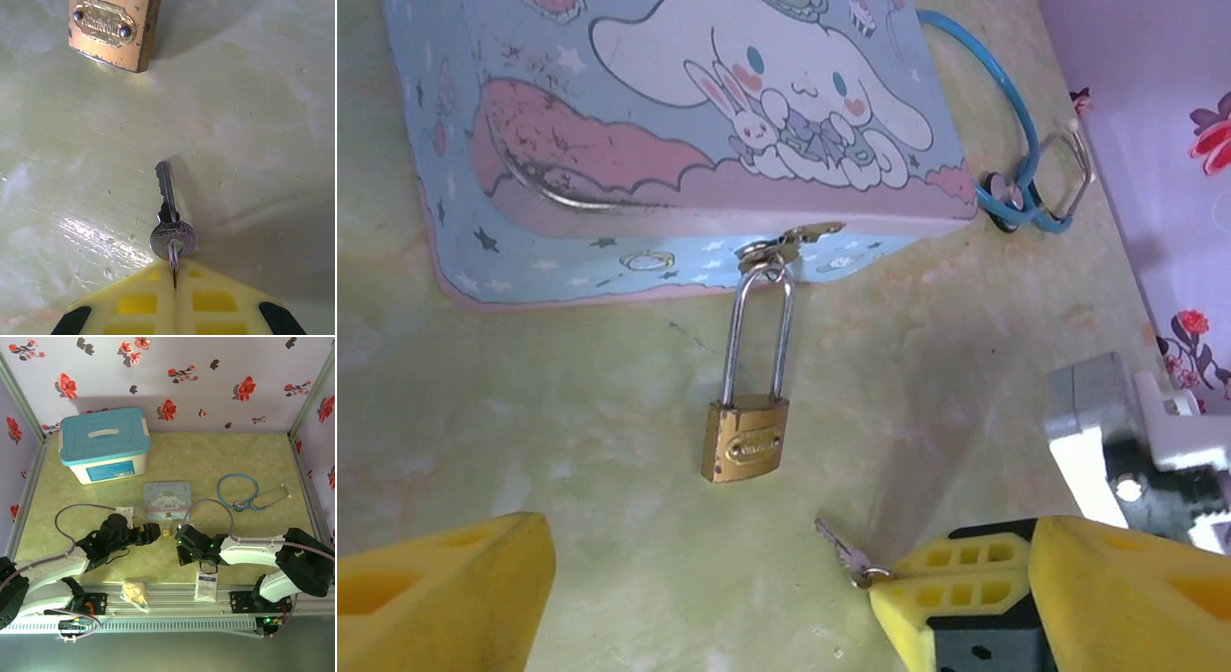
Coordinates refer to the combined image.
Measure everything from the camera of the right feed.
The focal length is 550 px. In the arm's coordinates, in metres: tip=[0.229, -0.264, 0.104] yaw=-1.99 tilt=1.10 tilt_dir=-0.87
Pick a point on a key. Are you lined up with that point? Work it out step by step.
Key: pixel (837, 543)
Where the gripper would land if it went straight down: (590, 533)
Error right in the image ≈ 0.100 m
Error up in the image ≈ 0.003 m
Image right, in the arm's axes = (cos(yaw), sin(yaw)) = (cos(-1.99), sin(-1.99)) = (-0.407, -0.913)
Image up, in the arm's axes = (-sin(yaw), cos(yaw)) = (0.913, -0.407)
Move = error right · image right + error up · image up = 0.100 · (-0.407, -0.913) + 0.003 · (0.913, -0.407) = (-0.038, -0.093) m
Goal = tip + move = (0.229, -0.264) + (-0.038, -0.093) = (0.191, -0.357) m
Length of the move = √((-0.038)² + (-0.093)²) = 0.100 m
Lined up (within 0.02 m)? 0.100 ≥ 0.02, so no
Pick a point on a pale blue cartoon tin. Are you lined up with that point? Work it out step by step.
Pale blue cartoon tin: pixel (673, 126)
Where the gripper would land if it went straight down: (590, 533)
Error right in the image ≈ -0.026 m (as if seen from straight overhead; perspective puts the point's pixel right of the landing spot)
Error up in the image ≈ 0.079 m
Image right, in the arm's axes = (cos(yaw), sin(yaw)) = (cos(-1.99), sin(-1.99)) = (-0.407, -0.913)
Image up, in the arm's axes = (-sin(yaw), cos(yaw)) = (0.913, -0.407)
Move = error right · image right + error up · image up = -0.026 · (-0.407, -0.913) + 0.079 · (0.913, -0.407) = (0.083, -0.008) m
Goal = tip + move = (0.229, -0.264) + (0.083, -0.008) = (0.312, -0.272) m
Length of the move = √(0.083² + (-0.008)²) = 0.083 m
Lined up (within 0.02 m)? 0.083 ≥ 0.02, so no
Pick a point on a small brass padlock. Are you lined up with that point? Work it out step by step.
Small brass padlock: pixel (747, 442)
Where the gripper would land if it went straight down: (590, 533)
Error right in the image ≈ 0.040 m
Error up in the image ≈ 0.030 m
Image right, in the arm's axes = (cos(yaw), sin(yaw)) = (cos(-1.99), sin(-1.99)) = (-0.407, -0.913)
Image up, in the arm's axes = (-sin(yaw), cos(yaw)) = (0.913, -0.407)
Move = error right · image right + error up · image up = 0.040 · (-0.407, -0.913) + 0.030 · (0.913, -0.407) = (0.011, -0.049) m
Goal = tip + move = (0.229, -0.264) + (0.011, -0.049) = (0.240, -0.313) m
Length of the move = √(0.011² + (-0.049)²) = 0.050 m
Lined up (within 0.02 m)? 0.050 ≥ 0.02, so no
